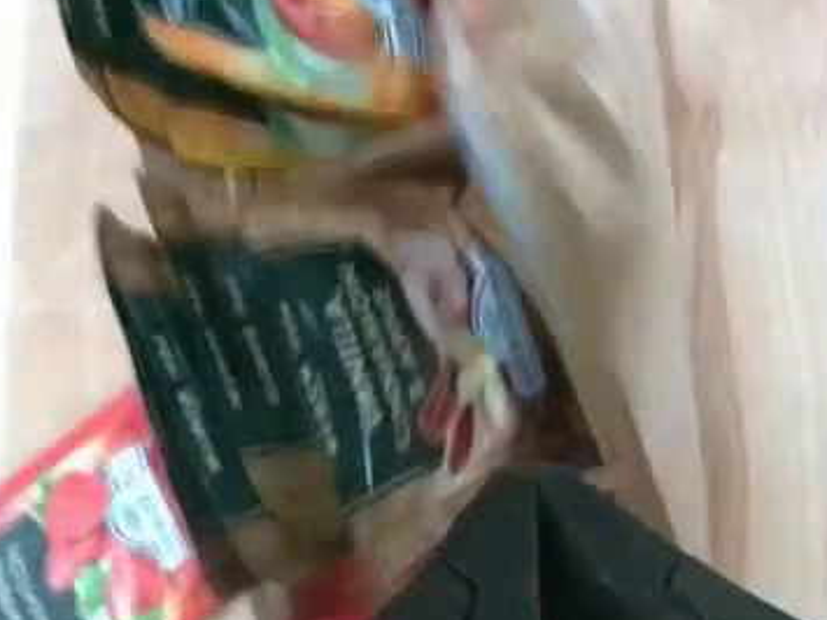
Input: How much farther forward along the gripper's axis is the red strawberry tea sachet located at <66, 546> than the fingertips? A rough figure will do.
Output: About 7 cm.
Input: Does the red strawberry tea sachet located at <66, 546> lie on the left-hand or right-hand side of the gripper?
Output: Left.
